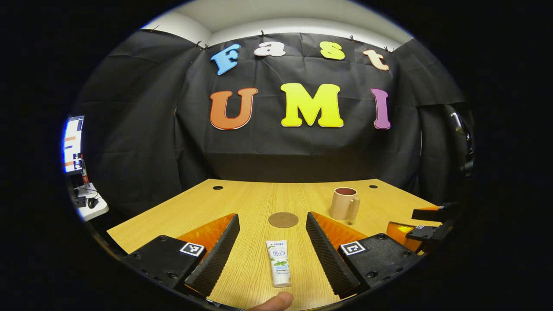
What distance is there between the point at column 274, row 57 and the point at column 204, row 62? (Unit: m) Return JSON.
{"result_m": 0.511}

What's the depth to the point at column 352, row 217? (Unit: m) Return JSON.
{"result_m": 0.291}

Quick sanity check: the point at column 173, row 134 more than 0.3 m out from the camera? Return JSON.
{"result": true}

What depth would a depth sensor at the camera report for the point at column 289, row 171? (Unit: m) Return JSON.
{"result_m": 0.742}

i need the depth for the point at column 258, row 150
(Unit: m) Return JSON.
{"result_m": 0.732}

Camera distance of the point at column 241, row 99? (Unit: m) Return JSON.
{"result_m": 0.720}

